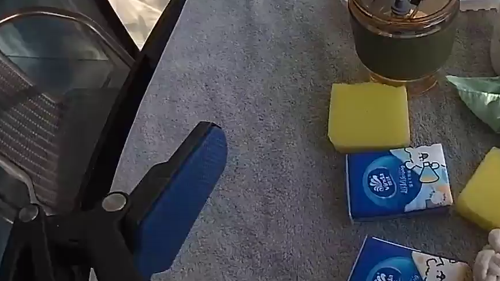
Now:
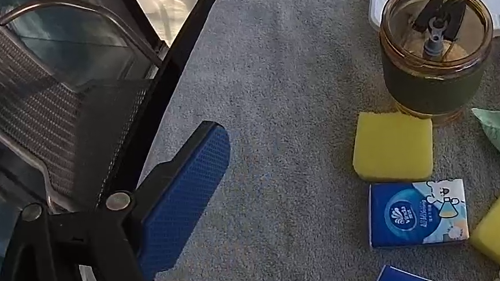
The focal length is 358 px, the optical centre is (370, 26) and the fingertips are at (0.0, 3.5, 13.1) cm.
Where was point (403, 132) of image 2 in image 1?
[377, 101]
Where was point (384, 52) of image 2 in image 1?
[354, 18]
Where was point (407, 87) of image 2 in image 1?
[378, 52]
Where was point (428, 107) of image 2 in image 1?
[401, 71]
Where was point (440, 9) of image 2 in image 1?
out of view
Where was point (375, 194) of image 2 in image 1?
[351, 163]
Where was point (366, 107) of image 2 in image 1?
[339, 80]
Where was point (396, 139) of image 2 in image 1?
[371, 108]
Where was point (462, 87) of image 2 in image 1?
[433, 50]
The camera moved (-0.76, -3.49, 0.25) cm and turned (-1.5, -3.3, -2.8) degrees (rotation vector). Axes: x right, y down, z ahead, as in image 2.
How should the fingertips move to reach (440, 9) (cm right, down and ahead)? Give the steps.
Match in image 1: out of view, so can't triangulate
Estimated depth ≈ 27.7 cm
Right of the camera ≈ 5.6 cm
Down from the camera ≈ -1.3 cm
From the fingertips = (right, down, depth) - fingertips = (5.6, -1.3, 27.7) - (0.0, 3.5, 13.1) = (5.6, -4.8, 14.6) cm
Between the fingers? no
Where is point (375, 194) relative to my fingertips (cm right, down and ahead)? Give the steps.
Match in image 1: (351, 163)
Lens distortion: too large to triangulate
Estimated depth ≈ 25.7 cm
Right of the camera ≈ 0.4 cm
Down from the camera ≈ 13.1 cm
From the fingertips = (right, down, depth) - fingertips = (0.4, 13.1, 25.7) - (0.0, 3.5, 13.1) = (0.4, 9.6, 12.6) cm
Between the fingers? no
